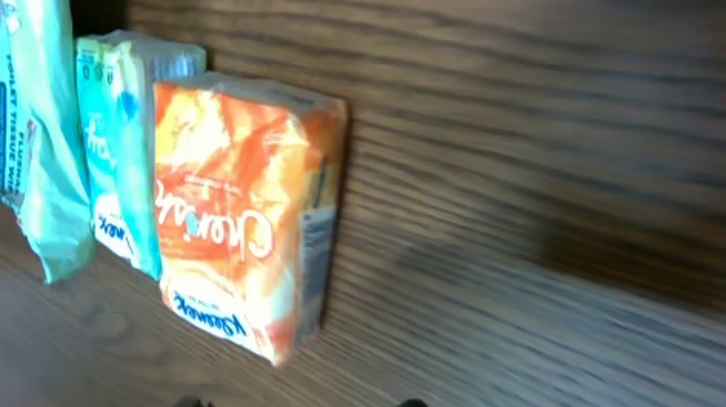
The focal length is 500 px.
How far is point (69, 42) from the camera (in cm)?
16.1
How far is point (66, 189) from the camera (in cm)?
18.1
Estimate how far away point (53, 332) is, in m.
0.312
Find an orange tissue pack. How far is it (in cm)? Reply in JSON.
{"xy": [249, 132], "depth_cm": 12.5}
